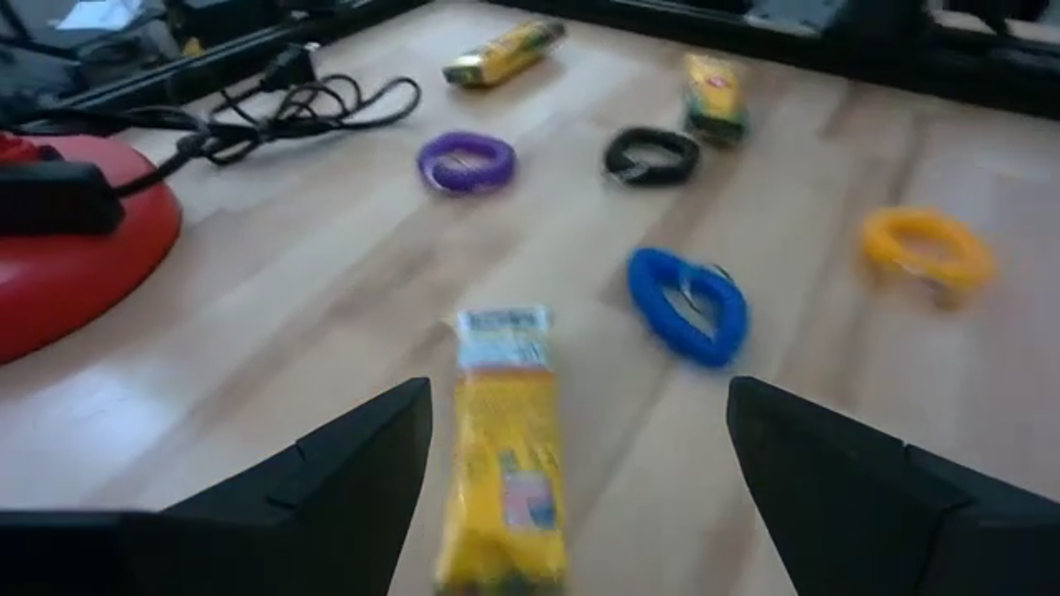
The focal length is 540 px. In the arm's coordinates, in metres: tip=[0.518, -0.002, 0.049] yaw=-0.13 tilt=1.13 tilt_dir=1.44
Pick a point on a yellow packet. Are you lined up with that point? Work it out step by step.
Yellow packet: pixel (502, 557)
Going straight down, the gripper lands at: (570, 523)
Offset right in the image ≈ -0.018 m
Offset up in the image ≈ -0.015 m
Image right, in the arm's axes = (cos(yaw), sin(yaw)) = (cos(-0.13), sin(-0.13)) = (0.992, -0.130)
Image up, in the arm's axes = (-sin(yaw), cos(yaw)) = (0.130, 0.992)
Move = offset right × image right + offset up × image up = -0.018 × (0.992, -0.130) + (-0.015) × (0.130, 0.992) = (-0.020, -0.013) m
Target = tip + move = (0.518, -0.002) + (-0.020, -0.013) = (0.498, -0.015) m
Length of the move = √((-0.020)² + (-0.013)²) = 0.024 m
Lined up (within 0.02 m)? 0.024 ≥ 0.02, so no
